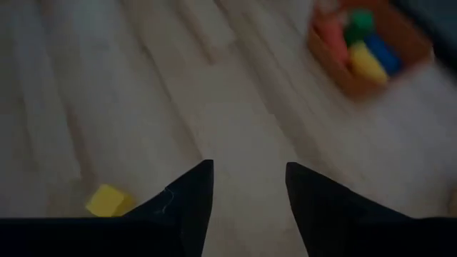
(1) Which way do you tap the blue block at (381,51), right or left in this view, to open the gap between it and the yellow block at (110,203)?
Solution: Right.
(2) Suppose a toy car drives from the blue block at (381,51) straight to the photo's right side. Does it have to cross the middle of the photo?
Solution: No.
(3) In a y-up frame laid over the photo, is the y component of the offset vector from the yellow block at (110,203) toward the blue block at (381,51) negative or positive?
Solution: Positive.
